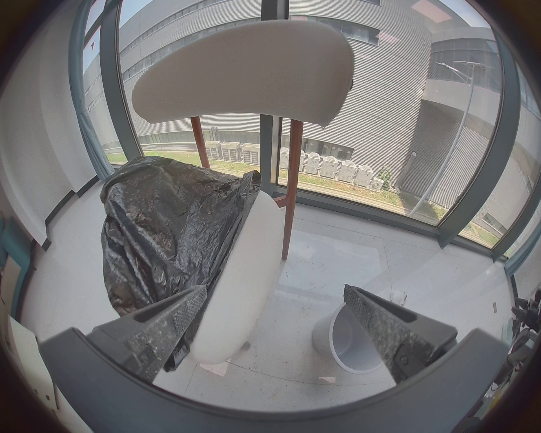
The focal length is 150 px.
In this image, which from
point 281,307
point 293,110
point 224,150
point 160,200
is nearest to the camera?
point 293,110

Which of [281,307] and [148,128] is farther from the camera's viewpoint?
[148,128]

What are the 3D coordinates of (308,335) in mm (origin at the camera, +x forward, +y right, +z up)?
(468, 148, -466)

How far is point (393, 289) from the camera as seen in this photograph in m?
0.57

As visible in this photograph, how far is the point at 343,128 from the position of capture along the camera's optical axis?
658mm

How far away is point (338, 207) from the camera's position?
91.4cm

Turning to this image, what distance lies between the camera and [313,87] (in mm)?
133

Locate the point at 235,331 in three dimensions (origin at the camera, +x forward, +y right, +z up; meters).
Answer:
(0.163, -0.048, -0.153)

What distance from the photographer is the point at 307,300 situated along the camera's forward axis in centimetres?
56.6

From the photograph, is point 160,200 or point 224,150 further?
point 224,150

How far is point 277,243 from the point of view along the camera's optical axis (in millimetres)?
272

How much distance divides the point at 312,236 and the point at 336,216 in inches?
9.85

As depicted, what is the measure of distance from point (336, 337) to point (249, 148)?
1.09 metres

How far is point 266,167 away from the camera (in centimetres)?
76.8

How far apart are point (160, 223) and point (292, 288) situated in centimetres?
56.8

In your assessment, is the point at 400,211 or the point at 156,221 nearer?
the point at 156,221

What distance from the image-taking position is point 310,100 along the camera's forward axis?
14.9 centimetres

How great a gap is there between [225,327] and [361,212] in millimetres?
991

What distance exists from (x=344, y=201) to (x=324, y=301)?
66.7cm

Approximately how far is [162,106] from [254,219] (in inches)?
12.70

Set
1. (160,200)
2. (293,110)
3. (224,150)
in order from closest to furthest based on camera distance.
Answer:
(293,110) < (160,200) < (224,150)

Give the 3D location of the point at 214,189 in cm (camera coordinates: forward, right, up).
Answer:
(29.7, -12.0, 5.8)

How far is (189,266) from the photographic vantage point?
0.674ft
